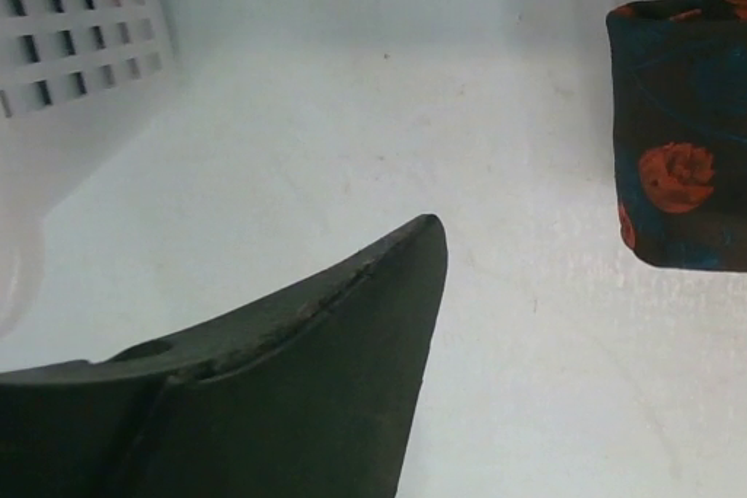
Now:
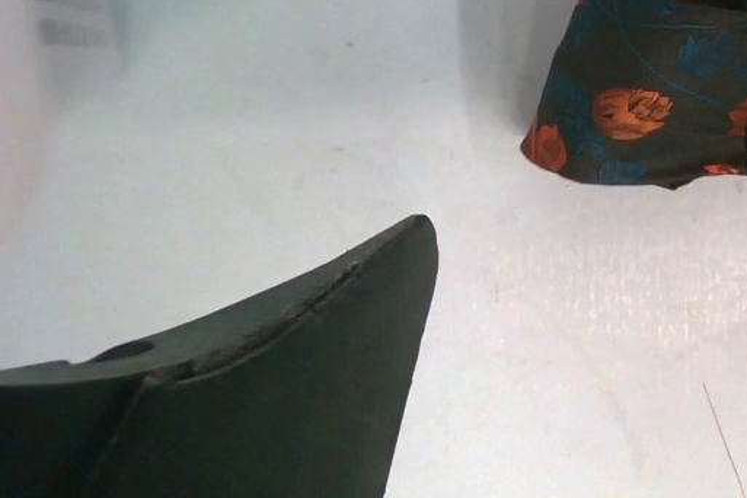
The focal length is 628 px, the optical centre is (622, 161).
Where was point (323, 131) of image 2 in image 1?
[366, 141]
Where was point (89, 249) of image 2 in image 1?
[175, 238]
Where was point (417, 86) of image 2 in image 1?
[453, 99]
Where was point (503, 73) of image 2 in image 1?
[540, 87]
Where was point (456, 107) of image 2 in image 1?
[493, 121]
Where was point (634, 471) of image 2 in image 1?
[671, 479]
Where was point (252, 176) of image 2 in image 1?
[304, 181]
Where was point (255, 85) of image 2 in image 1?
[301, 95]
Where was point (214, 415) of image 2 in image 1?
on the gripper
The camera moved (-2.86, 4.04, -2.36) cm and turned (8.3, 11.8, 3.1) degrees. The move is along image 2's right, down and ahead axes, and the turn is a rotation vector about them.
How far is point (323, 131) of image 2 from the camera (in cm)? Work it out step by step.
In image 1: (366, 141)
Lens distortion: small
With the camera's turn undone = (366, 141) rotated by (-8.3, -11.8, -3.1) degrees = (198, 255)
Disparity in x = 198 − 323 = -125 px
Pixels from centre = 198 − 622 = -424 px
Depth = (focal length × move right − pixels from centre × move ahead) ÷ disparity = (628 × (-2.86) − (-424) × (-2.36)) ÷ (-125) = (-1796.08 − 1000.64) ÷ (-125) = -2796.72 ÷ (-125) = 22.4 cm
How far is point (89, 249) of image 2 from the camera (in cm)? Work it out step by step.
In image 1: (175, 238)
Lens distortion: small
With the camera's turn undone = (175, 238) rotated by (-8.3, -11.8, -3.1) degrees = (-71, 393)
Disparity in x = -71 − 89 = -160 px
Pixels from centre = -71 − 622 = -693 px
Depth = (focal length × move right − pixels from centre × move ahead) ÷ disparity = (628 × (-2.86) − (-693) × (-2.36)) ÷ (-160) = (-1796.08 − 1635.48) ÷ (-160) = -3431.56 ÷ (-160) = 21.4 cm
